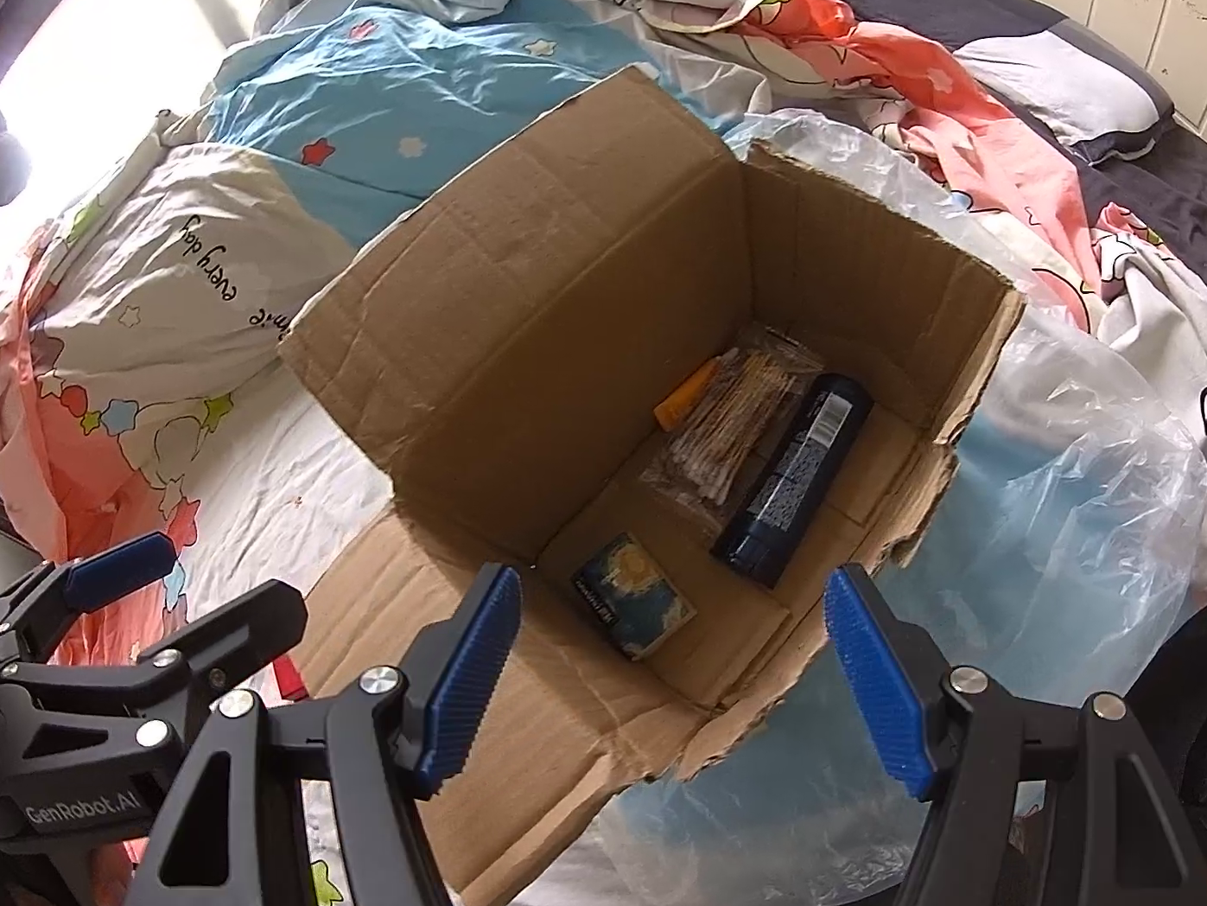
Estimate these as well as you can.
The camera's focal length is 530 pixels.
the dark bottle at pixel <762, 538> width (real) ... 39 mm.
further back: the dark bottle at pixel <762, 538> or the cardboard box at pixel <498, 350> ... The dark bottle.
